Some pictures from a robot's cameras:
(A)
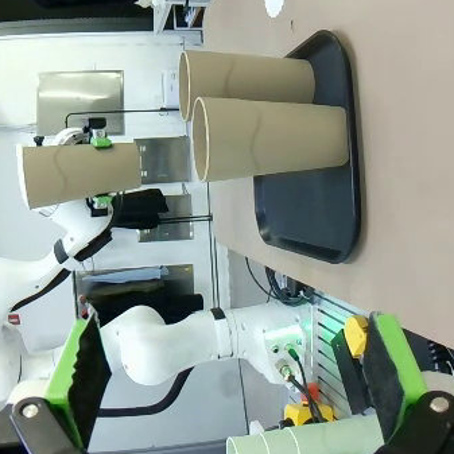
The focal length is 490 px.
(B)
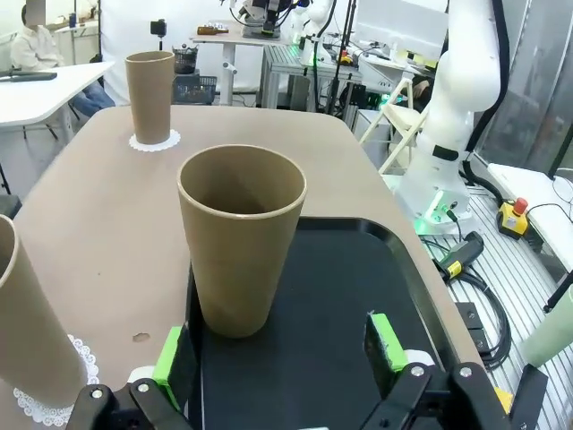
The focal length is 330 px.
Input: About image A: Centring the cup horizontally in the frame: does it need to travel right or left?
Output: right
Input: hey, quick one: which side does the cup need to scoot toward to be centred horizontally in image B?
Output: right
